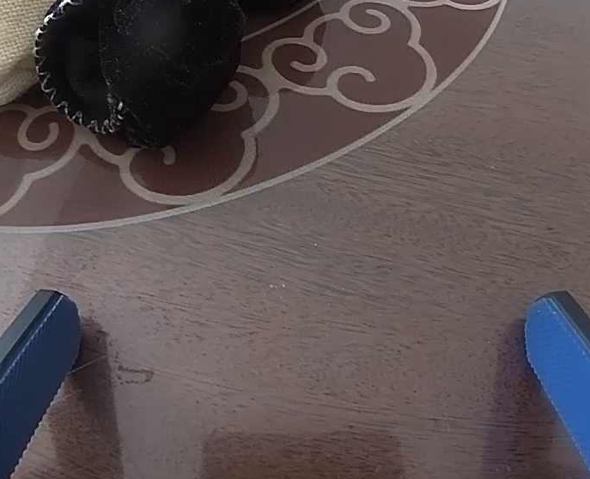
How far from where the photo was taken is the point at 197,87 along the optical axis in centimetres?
12.1

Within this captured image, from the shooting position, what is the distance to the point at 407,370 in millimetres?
114

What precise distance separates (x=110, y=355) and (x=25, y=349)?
0.092 feet

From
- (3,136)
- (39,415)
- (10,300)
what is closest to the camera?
(39,415)

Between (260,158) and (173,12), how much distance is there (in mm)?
45

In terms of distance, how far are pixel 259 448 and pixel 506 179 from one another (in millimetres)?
92

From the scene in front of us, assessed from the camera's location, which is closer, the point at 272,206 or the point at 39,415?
the point at 39,415

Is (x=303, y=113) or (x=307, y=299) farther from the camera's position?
(x=303, y=113)

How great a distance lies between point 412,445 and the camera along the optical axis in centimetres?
10.6

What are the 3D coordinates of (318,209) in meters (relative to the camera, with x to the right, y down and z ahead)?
(0.006, -0.008, 0.132)

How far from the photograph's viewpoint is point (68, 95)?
12.4 cm

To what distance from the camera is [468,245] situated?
0.126m

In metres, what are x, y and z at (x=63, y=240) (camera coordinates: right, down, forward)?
(-0.060, 0.002, 0.128)

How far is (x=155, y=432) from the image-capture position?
10.8 cm

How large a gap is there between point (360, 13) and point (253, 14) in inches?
1.41

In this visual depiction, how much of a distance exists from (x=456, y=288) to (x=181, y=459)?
7.3 centimetres

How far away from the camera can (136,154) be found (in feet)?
0.458

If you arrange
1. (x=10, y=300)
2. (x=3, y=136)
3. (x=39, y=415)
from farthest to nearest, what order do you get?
(x=3, y=136) > (x=10, y=300) > (x=39, y=415)

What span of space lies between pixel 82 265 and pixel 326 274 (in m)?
0.060

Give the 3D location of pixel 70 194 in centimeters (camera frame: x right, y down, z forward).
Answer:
(-6.0, -1.0, 13.4)

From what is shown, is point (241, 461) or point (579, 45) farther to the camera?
point (579, 45)

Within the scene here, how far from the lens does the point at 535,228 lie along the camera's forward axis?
128 mm

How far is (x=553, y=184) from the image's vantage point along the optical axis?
133 millimetres
